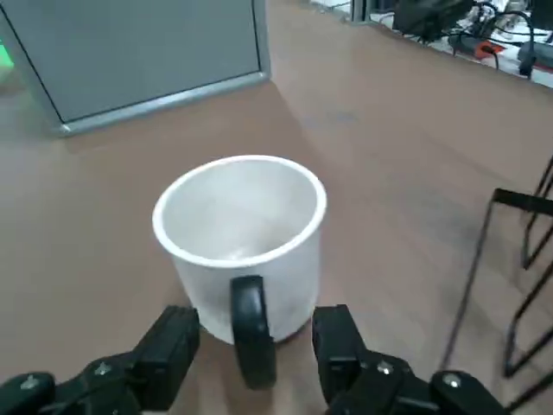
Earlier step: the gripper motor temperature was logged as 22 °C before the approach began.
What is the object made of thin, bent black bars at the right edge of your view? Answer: A wire rack or stand
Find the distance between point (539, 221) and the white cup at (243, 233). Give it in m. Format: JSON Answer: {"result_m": 0.243}
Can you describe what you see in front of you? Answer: A mug stands on a brown surface, with its handle pointing toward my two black gripper fingers. Behind it on the left is a grey panel with a lighter frame, and a black wire rack is on the right. Some dark equipment and cables are visible in the top right corner.
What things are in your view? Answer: A mug, a black wire rack, a grey framed panel, cables and gripper fingers
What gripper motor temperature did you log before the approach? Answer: 22 °C
